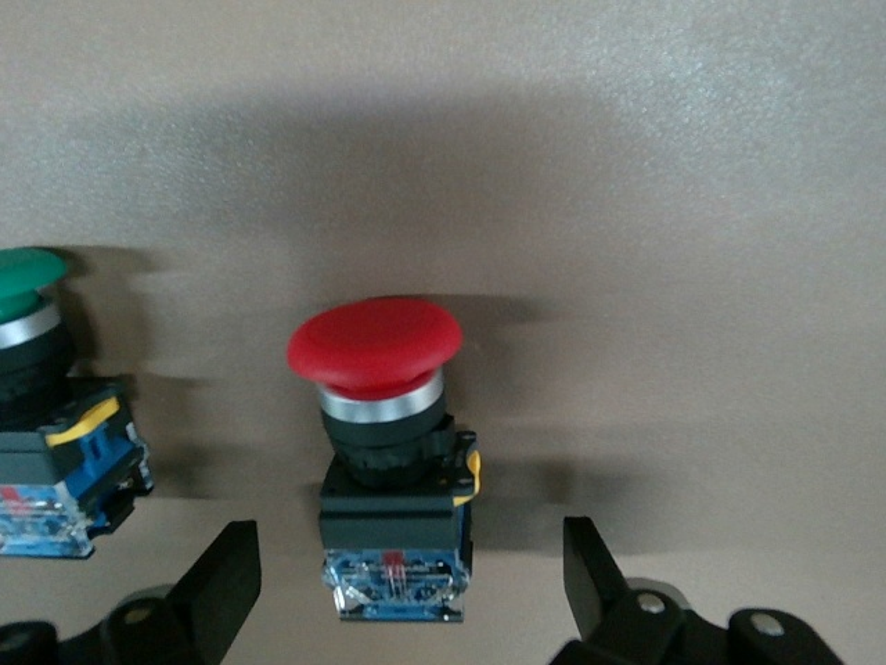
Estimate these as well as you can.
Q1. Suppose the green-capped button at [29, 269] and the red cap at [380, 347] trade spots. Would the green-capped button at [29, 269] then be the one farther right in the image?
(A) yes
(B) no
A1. A

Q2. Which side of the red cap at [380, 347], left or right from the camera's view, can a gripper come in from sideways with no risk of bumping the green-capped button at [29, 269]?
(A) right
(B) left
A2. A

